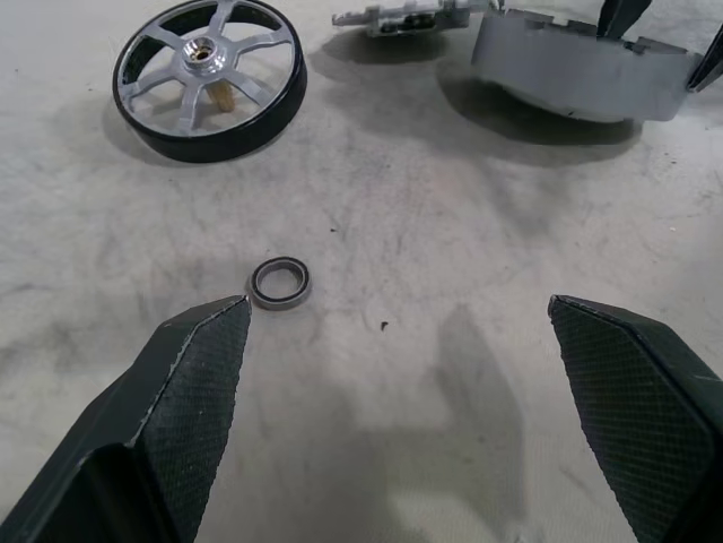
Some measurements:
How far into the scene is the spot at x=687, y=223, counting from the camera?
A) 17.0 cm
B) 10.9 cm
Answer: A
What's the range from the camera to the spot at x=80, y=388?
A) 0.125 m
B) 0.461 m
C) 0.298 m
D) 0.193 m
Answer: A
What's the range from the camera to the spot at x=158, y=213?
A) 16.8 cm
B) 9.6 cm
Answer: A
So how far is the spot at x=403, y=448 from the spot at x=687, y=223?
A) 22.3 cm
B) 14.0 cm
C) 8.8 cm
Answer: B
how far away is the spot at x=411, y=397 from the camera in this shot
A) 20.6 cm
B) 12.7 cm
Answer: B
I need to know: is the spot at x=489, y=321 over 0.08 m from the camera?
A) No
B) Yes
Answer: B
